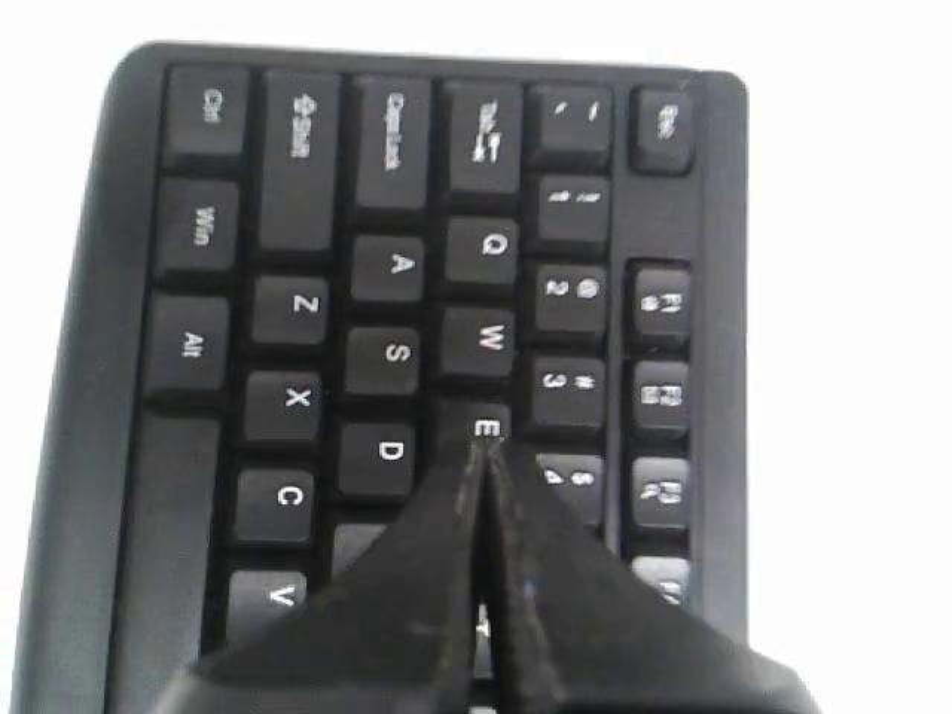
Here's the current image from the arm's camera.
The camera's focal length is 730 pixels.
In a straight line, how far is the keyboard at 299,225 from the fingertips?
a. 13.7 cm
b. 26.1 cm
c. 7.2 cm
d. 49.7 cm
c

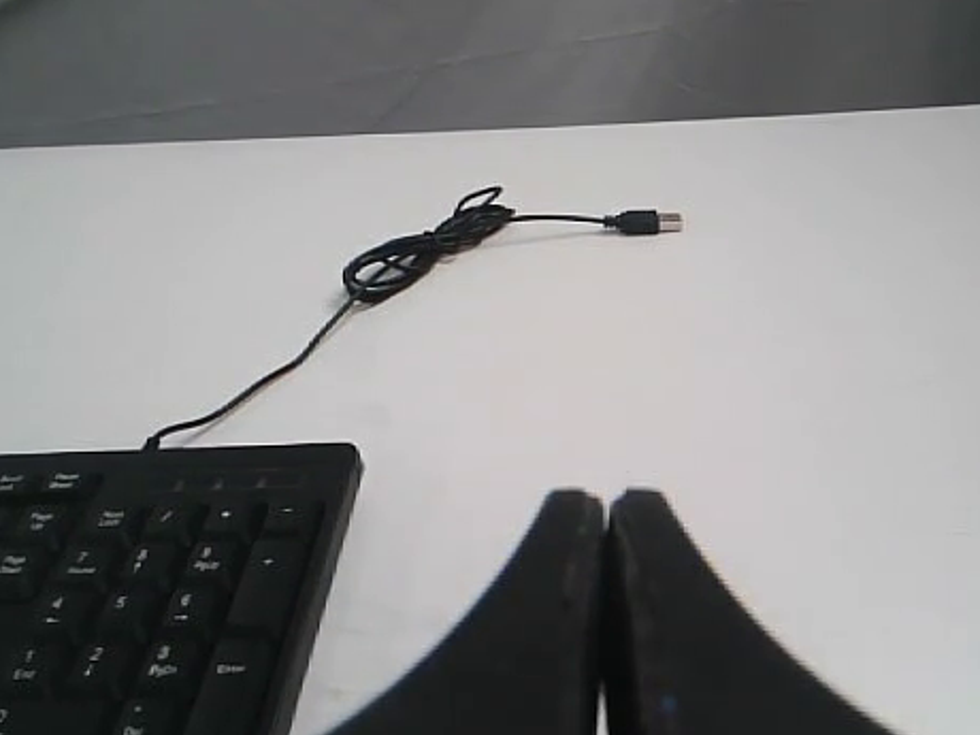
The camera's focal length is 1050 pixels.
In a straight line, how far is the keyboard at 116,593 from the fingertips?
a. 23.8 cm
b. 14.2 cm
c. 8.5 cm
a

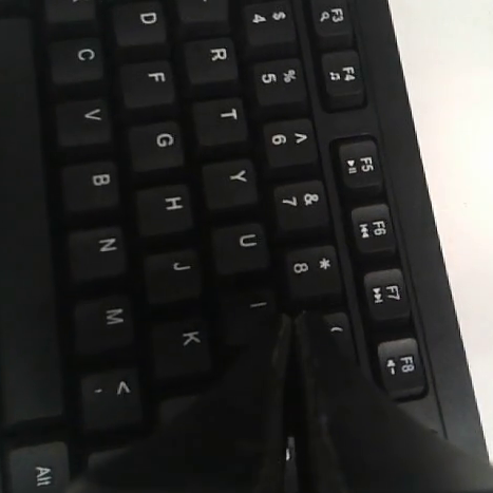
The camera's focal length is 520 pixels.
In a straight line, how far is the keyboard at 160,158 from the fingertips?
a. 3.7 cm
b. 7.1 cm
b

